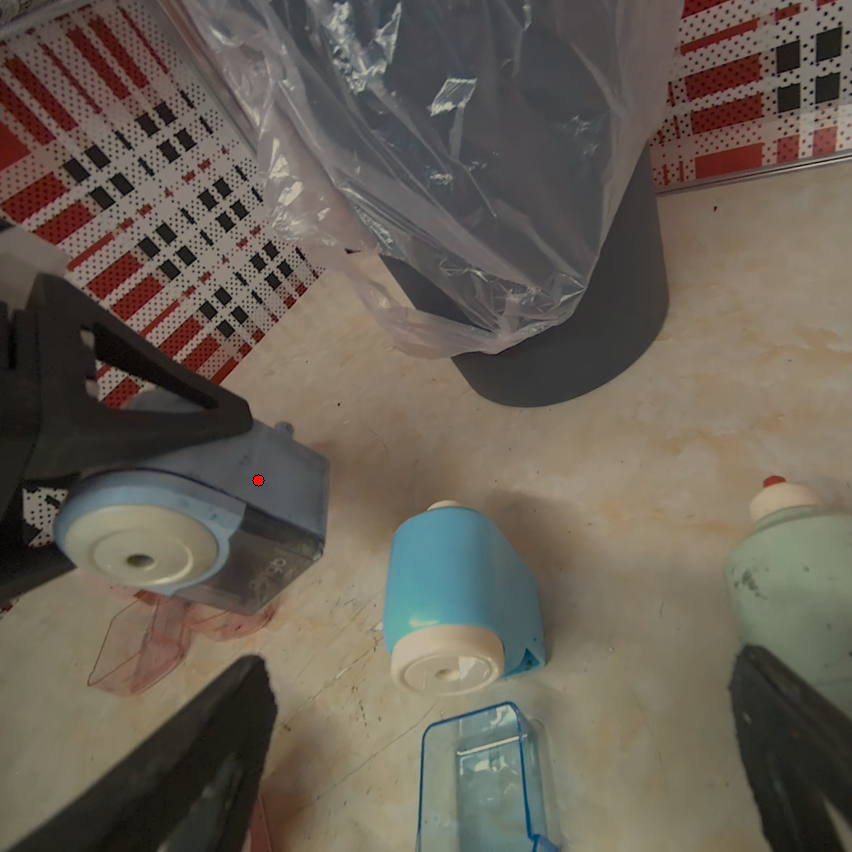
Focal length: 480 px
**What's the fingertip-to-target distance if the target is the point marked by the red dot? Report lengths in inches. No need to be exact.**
about 6 inches

